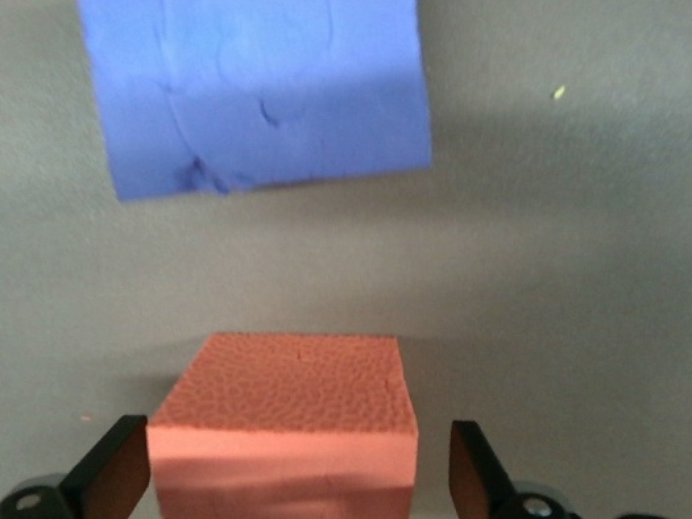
The image puts point (467, 9) at a depth of 14.6 cm.
Point (577, 250) is at a depth of 16.1 cm.
From the lens, point (654, 494) is about 18.1 cm away.
Along the camera's viewing axis, point (526, 67) is 14.9 cm out.
Along the camera's viewing axis, point (210, 355) is 14.8 cm out.
From the lens, point (394, 79) is about 9.3 cm away.
As far as I can tell, point (186, 169) is 9.5 cm from the camera.
Between point (654, 494) and point (186, 169), the distance is 19.0 cm.
